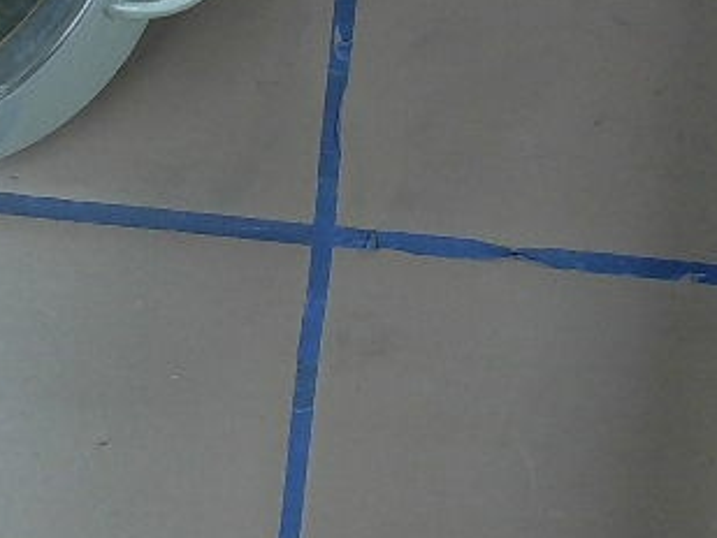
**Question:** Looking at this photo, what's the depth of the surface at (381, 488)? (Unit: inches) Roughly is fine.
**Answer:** I'd estimate 20 inches.

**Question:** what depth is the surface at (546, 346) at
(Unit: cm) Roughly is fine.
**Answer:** The camera is 52 centimeters from the surface at (546, 346).

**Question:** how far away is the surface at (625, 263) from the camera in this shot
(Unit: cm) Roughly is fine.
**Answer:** Approximately 53 centimeters.

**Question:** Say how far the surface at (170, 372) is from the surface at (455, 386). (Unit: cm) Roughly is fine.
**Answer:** The distance is about 14 centimeters.

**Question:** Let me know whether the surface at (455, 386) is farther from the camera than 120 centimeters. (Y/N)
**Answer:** N

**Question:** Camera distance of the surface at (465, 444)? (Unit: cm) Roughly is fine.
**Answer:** Its depth is about 52 centimeters.

